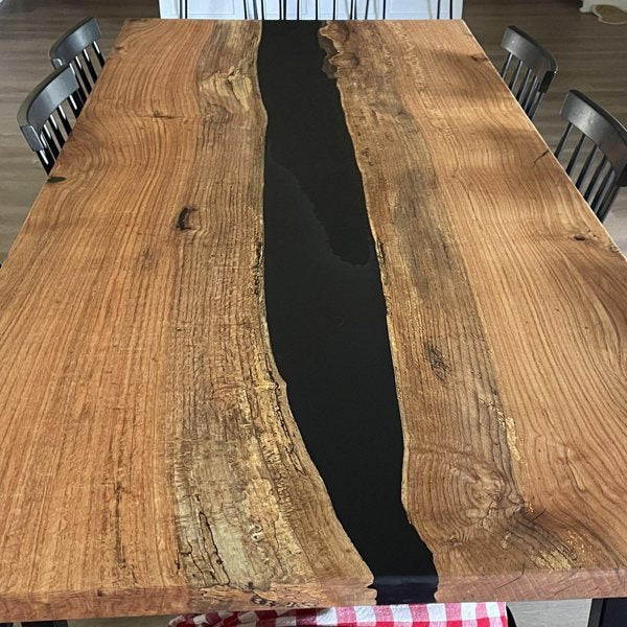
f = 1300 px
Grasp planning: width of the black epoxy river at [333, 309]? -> Approx. 23.9 centimeters.
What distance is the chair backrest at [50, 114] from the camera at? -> Approx. 363.7 centimeters.
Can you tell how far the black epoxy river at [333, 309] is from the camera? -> Approx. 271.1 centimeters.
